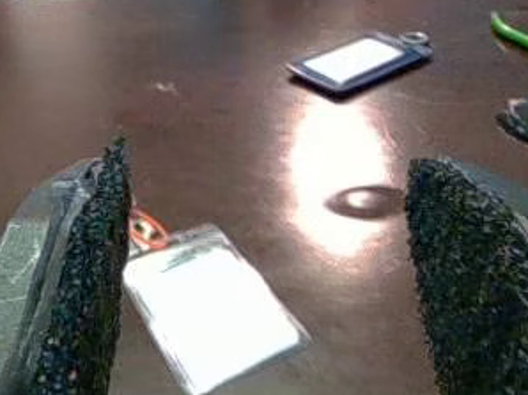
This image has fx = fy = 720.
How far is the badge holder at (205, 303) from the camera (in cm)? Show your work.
Physical span ≈ 6.4 cm
Edge pixels: (151, 335), (259, 273)
Span in the image = sqrt((259 - 151)^2 + (335 - 273)^2) = 125 px
Depth = focal length * physical span / span in the image = 720 * 6.4 / 125 = 36.9 cm
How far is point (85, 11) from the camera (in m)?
0.859
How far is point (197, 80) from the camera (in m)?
0.615
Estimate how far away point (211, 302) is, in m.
0.360
